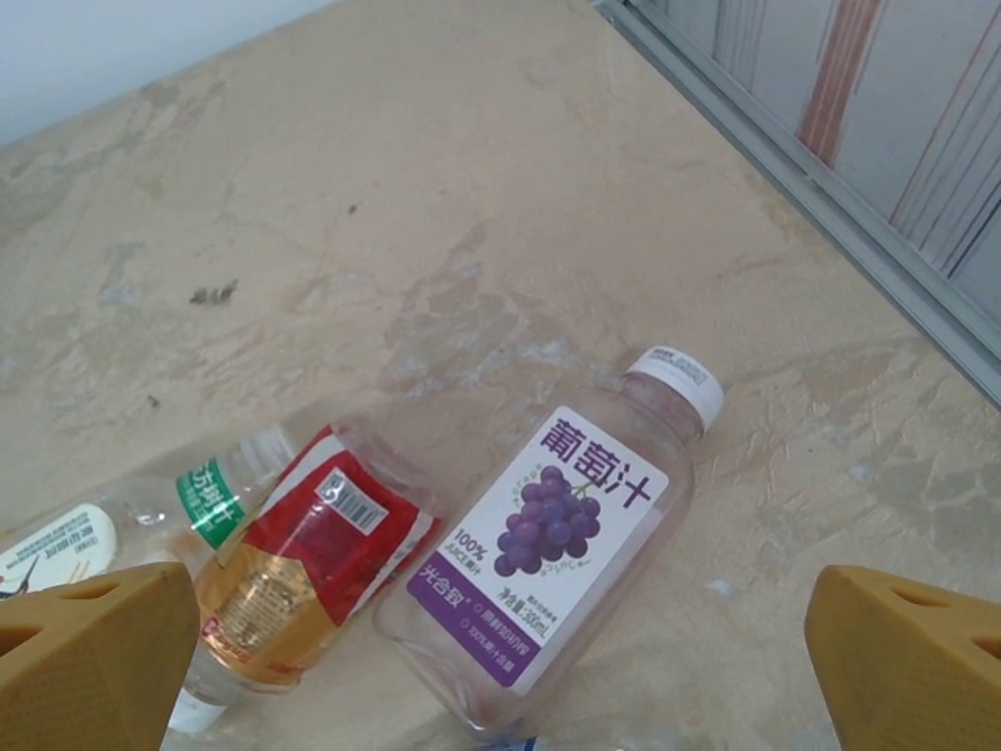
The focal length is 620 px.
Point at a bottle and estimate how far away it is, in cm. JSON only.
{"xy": [491, 617], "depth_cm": 21.3}
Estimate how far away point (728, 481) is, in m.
0.261
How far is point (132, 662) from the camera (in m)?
0.080
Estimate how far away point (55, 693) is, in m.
0.067
